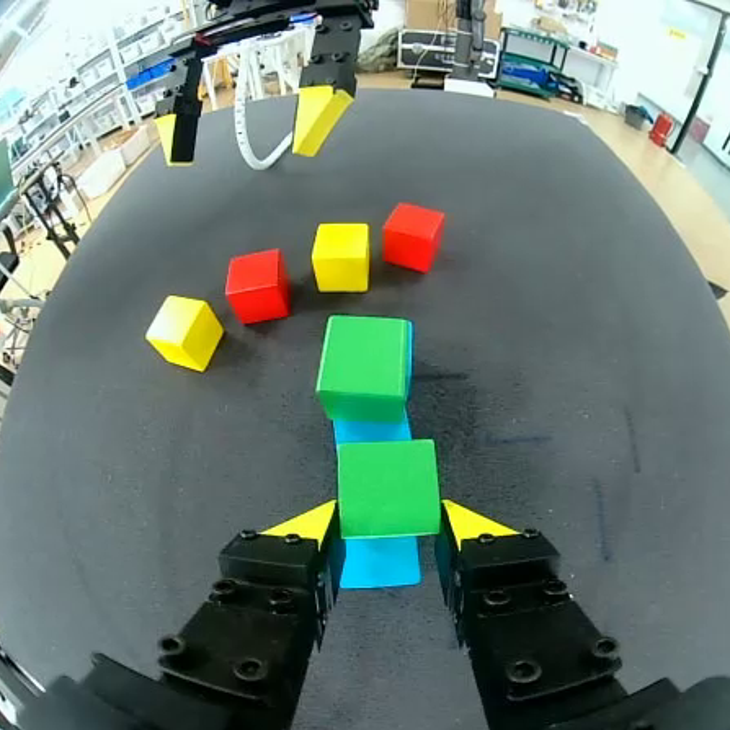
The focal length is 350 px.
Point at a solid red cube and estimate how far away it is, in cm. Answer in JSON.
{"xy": [412, 227], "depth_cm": 19.1}
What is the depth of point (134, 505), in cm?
13.8
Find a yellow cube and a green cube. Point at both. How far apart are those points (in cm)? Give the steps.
Yellow cube: pixel (183, 333), depth ≈ 15.2 cm
Green cube: pixel (386, 480), depth ≈ 9.3 cm
Gap in the image plane ≈ 12.1 cm
Depth gap = 15.2 - 9.3 = 5.9 cm
Distance = √(gap in the image plane² + depth gap²) = √(12.1² + 5.9²) = 13.5 cm
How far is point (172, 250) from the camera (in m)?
0.22
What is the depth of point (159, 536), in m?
0.13
